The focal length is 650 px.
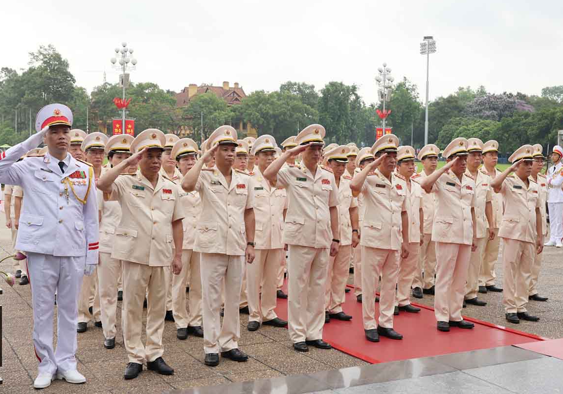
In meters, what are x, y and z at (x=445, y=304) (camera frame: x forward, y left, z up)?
(7.01, -1.78, -1.17)

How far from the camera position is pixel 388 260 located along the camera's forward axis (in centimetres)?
676

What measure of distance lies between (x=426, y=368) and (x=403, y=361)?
10.4 inches

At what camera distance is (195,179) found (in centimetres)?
561

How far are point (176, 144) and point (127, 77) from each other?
2733 centimetres

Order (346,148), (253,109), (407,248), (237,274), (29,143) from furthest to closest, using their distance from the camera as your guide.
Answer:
(253,109) → (346,148) → (407,248) → (237,274) → (29,143)

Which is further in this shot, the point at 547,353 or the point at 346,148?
the point at 346,148

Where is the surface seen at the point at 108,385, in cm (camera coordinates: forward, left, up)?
(511, 133, -145)

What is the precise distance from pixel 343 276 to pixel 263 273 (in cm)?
99

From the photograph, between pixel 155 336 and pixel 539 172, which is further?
pixel 539 172

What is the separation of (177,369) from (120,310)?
2.36m

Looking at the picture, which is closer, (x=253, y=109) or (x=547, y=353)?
(x=547, y=353)

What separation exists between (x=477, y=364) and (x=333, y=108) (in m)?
69.1

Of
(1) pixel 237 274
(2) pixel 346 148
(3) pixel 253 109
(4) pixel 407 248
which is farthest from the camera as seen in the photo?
(3) pixel 253 109

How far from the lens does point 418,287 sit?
9.12 metres

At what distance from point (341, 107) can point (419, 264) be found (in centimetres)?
6596

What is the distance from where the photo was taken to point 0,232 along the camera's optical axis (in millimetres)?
15146

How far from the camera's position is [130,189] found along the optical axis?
5.42 meters

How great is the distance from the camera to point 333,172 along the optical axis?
23.7 feet

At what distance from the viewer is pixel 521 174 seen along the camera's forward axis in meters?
7.64

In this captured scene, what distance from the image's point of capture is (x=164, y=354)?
6.03 meters

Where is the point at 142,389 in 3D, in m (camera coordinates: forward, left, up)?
(5.01, 1.05, -1.46)

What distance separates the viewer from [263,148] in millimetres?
7817
